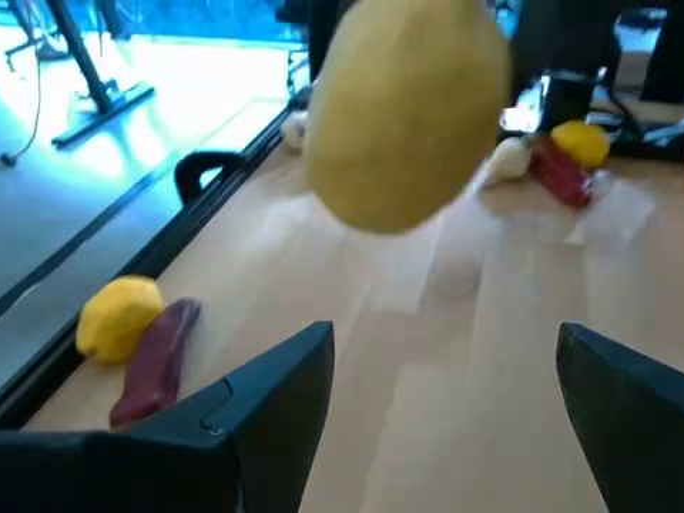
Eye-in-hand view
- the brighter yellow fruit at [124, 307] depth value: 13.3 in
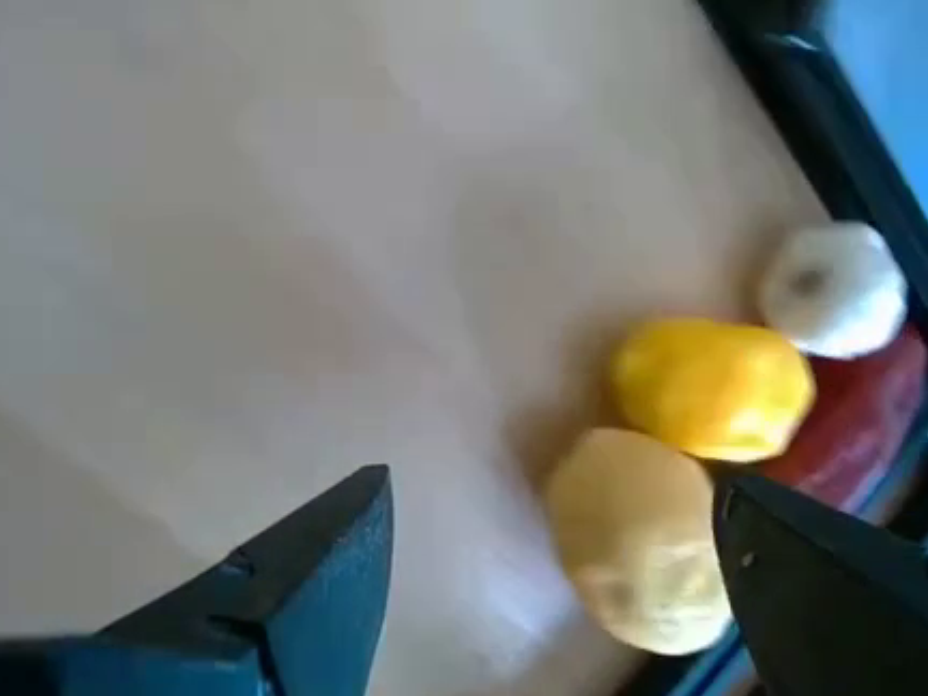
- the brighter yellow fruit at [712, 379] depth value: 8.5 in
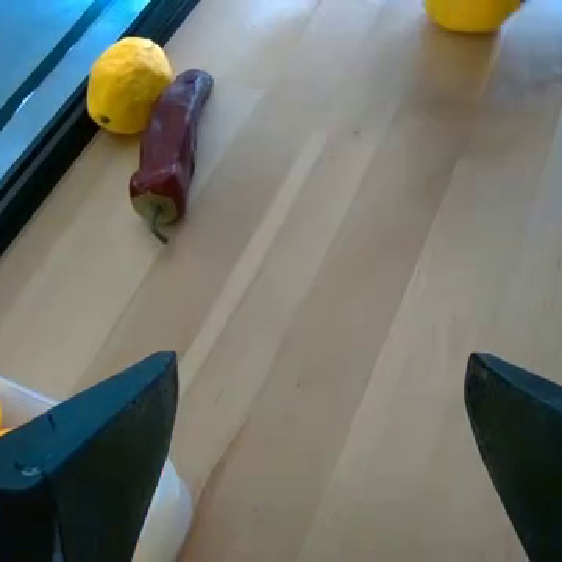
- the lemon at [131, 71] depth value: 12.6 in
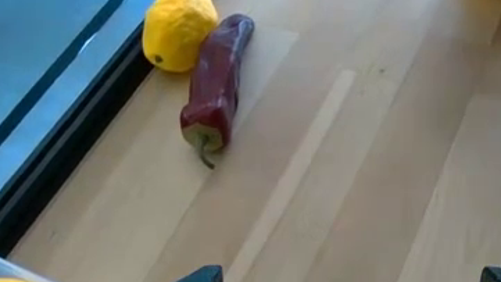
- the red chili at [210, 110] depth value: 11.3 in
